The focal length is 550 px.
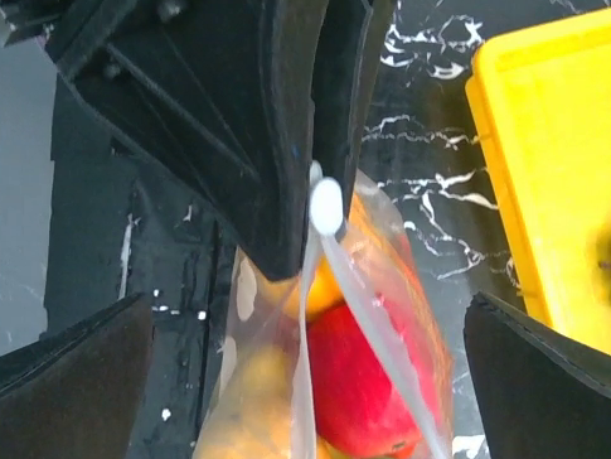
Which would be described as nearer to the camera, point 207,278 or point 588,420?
point 588,420

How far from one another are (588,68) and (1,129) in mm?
460

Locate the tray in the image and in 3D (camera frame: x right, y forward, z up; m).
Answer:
(586, 100), at (0.232, 0.444, 0.107)

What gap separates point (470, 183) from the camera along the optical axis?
1.424ft

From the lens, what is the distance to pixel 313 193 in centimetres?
14.6

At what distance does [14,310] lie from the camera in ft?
1.29

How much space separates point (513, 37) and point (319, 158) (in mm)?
286

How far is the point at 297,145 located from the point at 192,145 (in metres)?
0.03

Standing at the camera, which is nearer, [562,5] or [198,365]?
[198,365]

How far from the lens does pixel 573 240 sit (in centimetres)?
44.2

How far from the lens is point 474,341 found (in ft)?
0.46

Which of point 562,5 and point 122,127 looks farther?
point 562,5

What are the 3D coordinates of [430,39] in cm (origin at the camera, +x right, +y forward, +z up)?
(9.9, 43.1, 15.1)

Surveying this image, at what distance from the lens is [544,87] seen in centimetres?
44.0

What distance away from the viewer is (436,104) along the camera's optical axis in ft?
1.42

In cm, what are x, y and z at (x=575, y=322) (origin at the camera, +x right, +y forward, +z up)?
(22.1, 44.2, -7.6)

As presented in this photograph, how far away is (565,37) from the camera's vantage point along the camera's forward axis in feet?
1.25

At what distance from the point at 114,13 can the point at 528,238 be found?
1.081 ft
